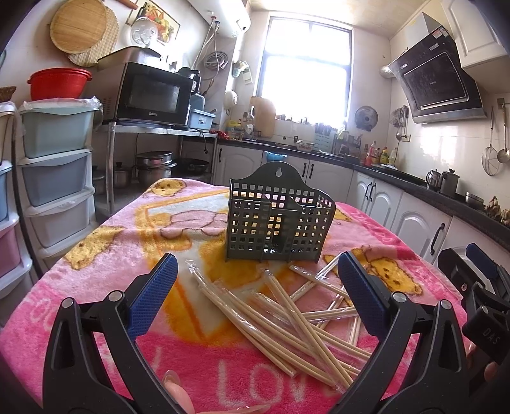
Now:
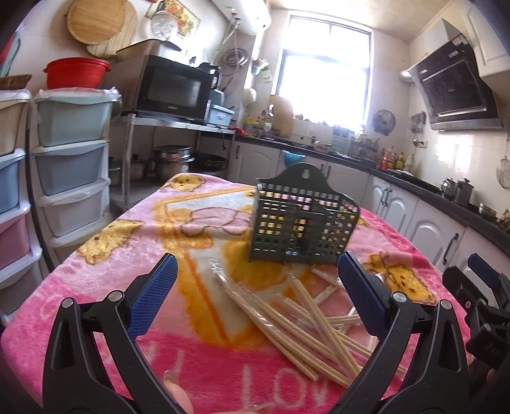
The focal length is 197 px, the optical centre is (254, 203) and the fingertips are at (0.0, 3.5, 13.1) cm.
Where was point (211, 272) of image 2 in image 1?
[189, 272]
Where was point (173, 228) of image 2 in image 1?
[153, 232]
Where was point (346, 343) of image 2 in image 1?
[324, 338]
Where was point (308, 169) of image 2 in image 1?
[281, 167]
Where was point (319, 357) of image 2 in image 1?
[297, 353]
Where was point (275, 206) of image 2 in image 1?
[249, 205]
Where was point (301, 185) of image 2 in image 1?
[275, 184]
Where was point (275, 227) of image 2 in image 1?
[250, 225]
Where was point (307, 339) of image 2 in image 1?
[284, 336]
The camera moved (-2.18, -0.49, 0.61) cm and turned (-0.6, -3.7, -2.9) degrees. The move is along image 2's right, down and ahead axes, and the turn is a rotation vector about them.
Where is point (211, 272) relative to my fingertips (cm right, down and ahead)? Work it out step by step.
Match in image 1: (189, 272)
Lens distortion: too large to triangulate
Depth ≈ 26.3 cm
Right of the camera ≈ -6.1 cm
Down from the camera ≈ 9.9 cm
Offset = (right, down, depth) - fingertips = (-6.1, 9.9, 26.3) - (0.0, 3.5, 13.1) = (-6.1, 6.4, 13.2) cm
Would the fingertips close on that exact spot? no
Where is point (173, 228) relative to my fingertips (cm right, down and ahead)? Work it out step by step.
Match in image 1: (153, 232)
Lens distortion: too large to triangulate
Depth ≈ 34.1 cm
Right of the camera ≈ -15.0 cm
Down from the camera ≈ 4.7 cm
Offset = (right, down, depth) - fingertips = (-15.0, 4.7, 34.1) - (0.0, 3.5, 13.1) = (-15.0, 1.2, 21.0) cm
Would the fingertips close on that exact spot? no
